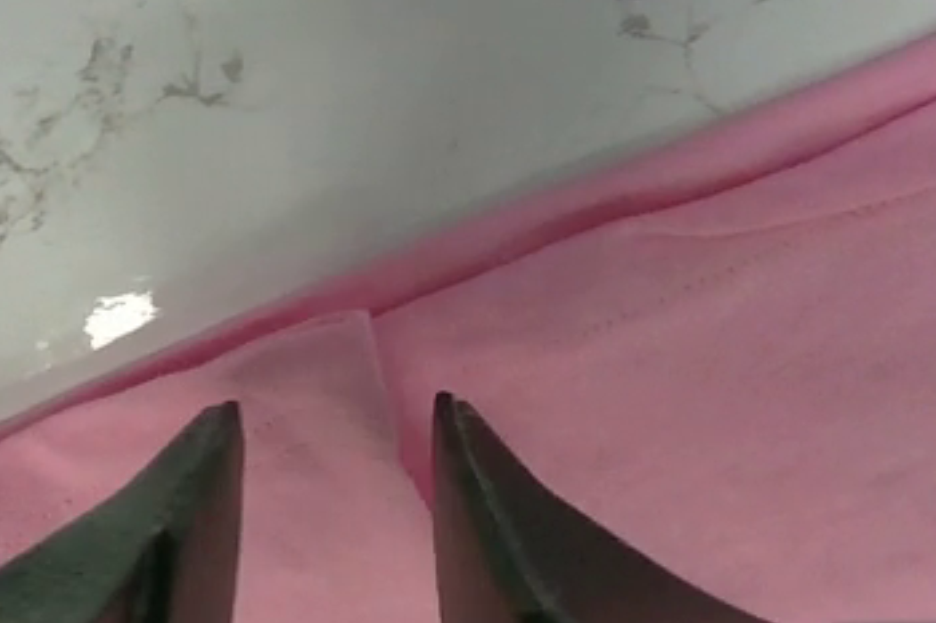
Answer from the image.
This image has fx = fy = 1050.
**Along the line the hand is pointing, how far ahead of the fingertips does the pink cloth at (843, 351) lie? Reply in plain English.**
I'd say 2.1 cm.

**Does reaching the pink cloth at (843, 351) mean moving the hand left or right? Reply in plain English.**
Should be right.

